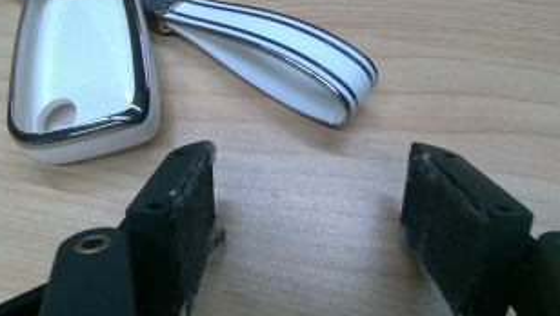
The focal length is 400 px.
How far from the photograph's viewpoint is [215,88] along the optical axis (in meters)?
0.132

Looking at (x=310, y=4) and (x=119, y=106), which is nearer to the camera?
(x=119, y=106)

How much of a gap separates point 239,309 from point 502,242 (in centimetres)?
6.2

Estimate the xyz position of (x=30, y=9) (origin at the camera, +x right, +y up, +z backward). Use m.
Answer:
(-0.082, 0.048, -0.128)

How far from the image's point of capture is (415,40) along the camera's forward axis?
0.474 ft

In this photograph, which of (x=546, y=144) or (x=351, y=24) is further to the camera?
(x=351, y=24)

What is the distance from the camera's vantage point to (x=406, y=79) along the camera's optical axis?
0.135 meters

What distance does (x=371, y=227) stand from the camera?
109mm

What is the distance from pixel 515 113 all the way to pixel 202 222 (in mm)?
107

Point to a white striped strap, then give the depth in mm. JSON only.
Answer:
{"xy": [275, 42], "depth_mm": 118}

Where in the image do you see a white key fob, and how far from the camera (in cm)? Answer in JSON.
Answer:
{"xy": [82, 59], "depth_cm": 11.9}

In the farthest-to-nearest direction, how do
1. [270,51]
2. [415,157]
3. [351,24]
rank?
[351,24], [270,51], [415,157]

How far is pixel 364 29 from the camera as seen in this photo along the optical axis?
5.77 inches

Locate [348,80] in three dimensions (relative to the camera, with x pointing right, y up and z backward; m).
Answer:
(0.020, 0.022, -0.114)

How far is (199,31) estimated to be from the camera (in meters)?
0.134

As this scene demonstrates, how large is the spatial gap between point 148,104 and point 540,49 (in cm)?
13.8

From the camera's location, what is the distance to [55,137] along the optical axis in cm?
10.4

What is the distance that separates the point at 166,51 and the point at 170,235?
3.62 inches

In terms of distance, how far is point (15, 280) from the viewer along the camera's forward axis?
10.0cm
